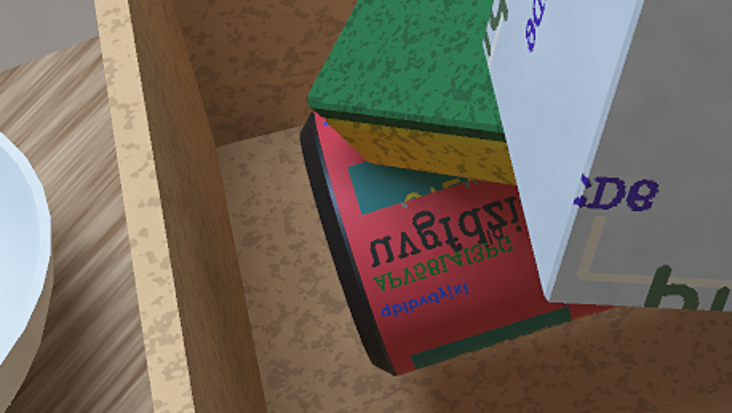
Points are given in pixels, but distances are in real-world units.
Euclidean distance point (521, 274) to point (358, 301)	3.7 cm
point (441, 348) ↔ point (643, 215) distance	15.8 cm
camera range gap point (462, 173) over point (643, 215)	11.6 cm
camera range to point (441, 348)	52.7 cm
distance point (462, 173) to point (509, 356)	13.1 cm
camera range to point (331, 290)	64.0 cm
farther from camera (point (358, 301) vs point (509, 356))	point (509, 356)
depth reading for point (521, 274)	51.4 cm
